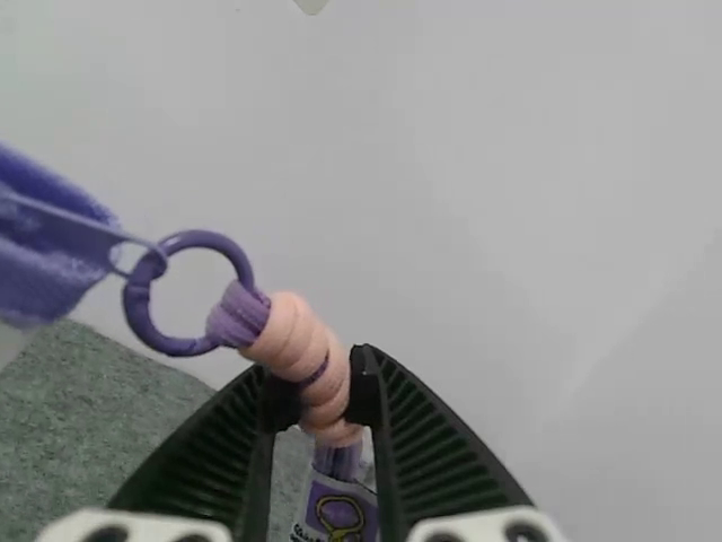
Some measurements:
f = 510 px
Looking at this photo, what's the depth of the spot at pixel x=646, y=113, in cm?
51.0 cm
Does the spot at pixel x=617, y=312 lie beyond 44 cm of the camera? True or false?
true
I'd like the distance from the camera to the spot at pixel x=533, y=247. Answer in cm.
54.2 cm
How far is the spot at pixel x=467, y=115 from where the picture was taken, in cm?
47.4 cm
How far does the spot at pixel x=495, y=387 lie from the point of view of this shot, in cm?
58.8 cm
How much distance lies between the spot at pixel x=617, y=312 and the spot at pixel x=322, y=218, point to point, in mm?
354 mm
